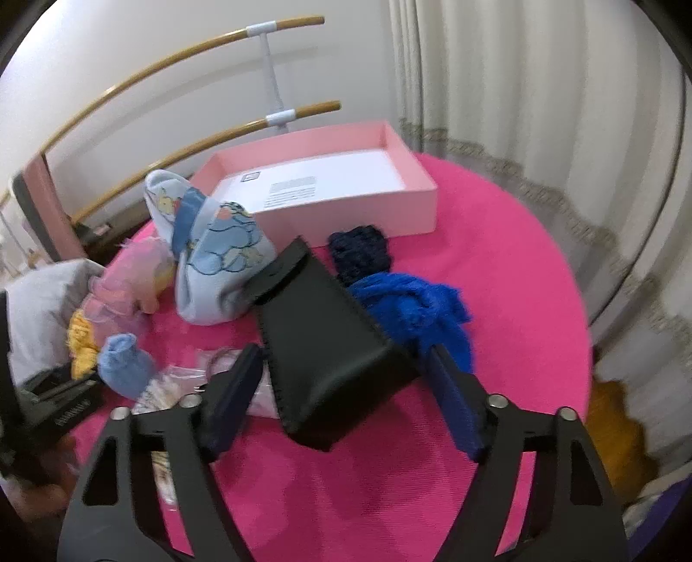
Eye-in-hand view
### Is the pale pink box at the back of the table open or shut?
Open at the top

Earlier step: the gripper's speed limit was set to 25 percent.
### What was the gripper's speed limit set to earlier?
25 percent

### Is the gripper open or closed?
The gripper is open, with its two fingers spread apart.

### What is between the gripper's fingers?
A black leather-like pouch

### is the camera less than 7 inches away from the black leather pouch @ (328, 346)
yep

